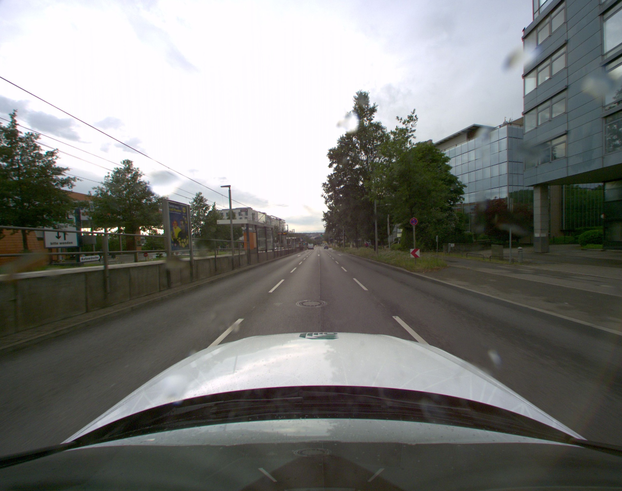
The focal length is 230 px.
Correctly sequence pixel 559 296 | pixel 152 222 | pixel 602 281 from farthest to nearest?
pixel 152 222, pixel 602 281, pixel 559 296

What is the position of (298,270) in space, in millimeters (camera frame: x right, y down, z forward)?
(-1088, 1653, 14736)

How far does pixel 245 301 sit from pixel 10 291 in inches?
170

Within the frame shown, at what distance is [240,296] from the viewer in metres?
7.24

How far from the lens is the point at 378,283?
30.4ft

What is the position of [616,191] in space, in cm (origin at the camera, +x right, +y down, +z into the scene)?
(2606, -450, 2016)

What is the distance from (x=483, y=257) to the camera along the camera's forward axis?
60.2 ft

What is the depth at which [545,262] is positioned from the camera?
1502 centimetres

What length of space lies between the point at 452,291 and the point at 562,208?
5125 centimetres

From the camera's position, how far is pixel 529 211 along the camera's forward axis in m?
31.4

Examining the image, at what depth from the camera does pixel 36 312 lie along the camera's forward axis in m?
4.38

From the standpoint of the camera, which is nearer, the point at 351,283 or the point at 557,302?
the point at 557,302

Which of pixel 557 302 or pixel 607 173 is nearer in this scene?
pixel 557 302

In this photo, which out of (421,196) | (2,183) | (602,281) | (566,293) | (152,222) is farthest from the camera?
(152,222)

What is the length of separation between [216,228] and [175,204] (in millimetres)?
54072

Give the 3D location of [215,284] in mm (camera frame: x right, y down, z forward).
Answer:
(-4105, 1664, 9608)

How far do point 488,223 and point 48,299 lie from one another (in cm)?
3907

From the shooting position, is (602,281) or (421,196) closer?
(602,281)

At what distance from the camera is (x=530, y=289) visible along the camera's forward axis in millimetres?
7321

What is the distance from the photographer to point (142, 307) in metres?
6.08

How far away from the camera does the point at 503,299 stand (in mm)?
6184

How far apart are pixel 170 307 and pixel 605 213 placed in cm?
3375

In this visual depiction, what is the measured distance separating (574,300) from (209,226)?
56.1 meters
